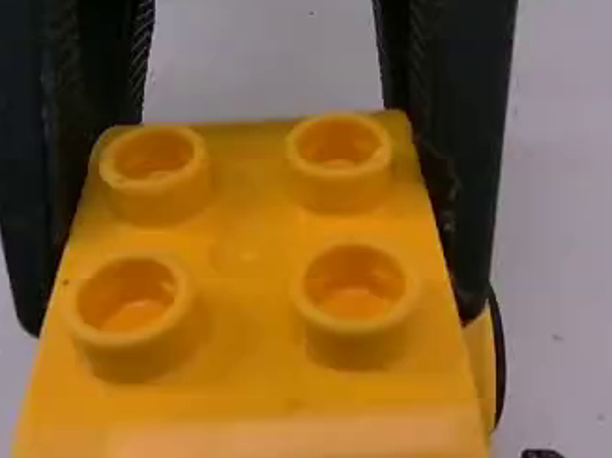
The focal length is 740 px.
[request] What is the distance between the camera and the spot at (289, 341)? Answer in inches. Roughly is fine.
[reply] 2 inches or so.
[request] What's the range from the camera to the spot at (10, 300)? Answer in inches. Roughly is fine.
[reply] It's about 5 inches away.
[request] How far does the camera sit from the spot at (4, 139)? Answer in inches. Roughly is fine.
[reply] About 3 inches from the camera.
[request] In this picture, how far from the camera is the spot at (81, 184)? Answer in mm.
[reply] Estimated at 72 millimeters.
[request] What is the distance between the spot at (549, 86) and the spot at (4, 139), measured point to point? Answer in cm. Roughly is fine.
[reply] Straight line: 16 centimeters.
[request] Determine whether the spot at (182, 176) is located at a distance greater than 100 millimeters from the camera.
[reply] No.
